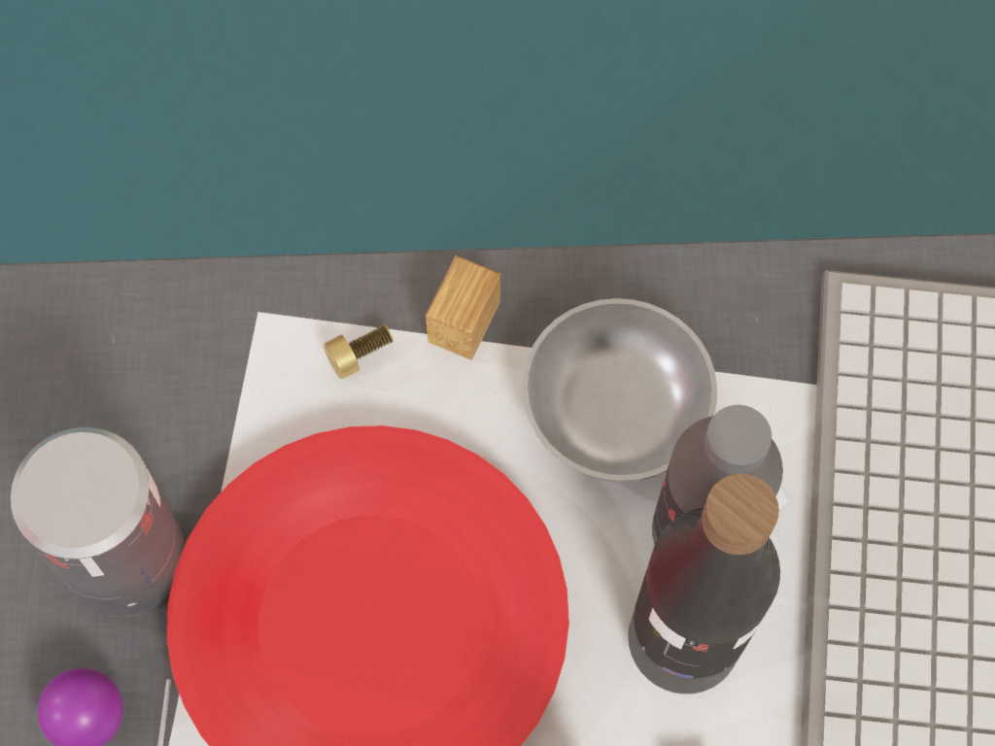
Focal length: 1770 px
What's the distance from my viewpoint to the bolt at column 355, row 350? No need to be exact.
=> 99cm
Tell me if pixel column 10, row 179 is farther away than the block at column 463, row 307.
=> Yes
How far is the bowl at column 617, row 388 from me, looking through this camera? No need to be exact.
=> 99cm
Find out if pixel column 988, row 495 is farther than 66cm from the camera
=> Yes
How far away from the viewer does the can at column 98, row 521 sit? No need to be exact.
=> 84cm
Does the camera see pixel column 684, row 241 from a shorter distance than pixel column 520, row 618?
=> No
